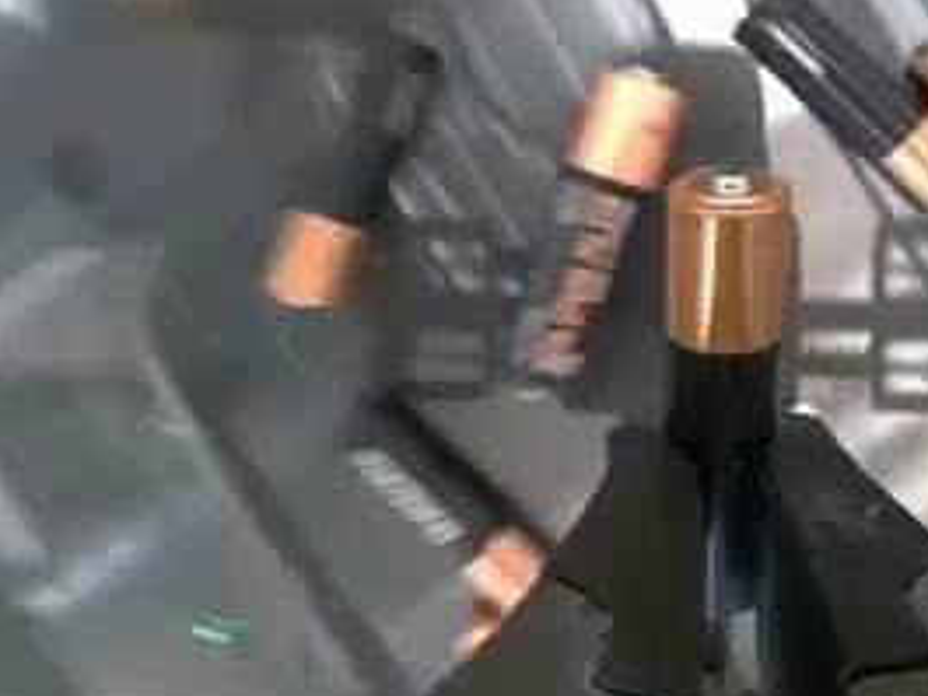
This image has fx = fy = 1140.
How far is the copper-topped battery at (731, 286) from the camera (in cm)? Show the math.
Real size ≈ 1.5 cm
Endpoints: (731, 176), (731, 354)
Apparent size = 354 − 176 = 178 px
Distance = focal length × real size ÷ apparent size = 1140 × 1.5 ÷ 178 = 9.6 cm
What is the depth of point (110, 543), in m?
0.191
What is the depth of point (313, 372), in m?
0.186
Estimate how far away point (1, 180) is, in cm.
18.5
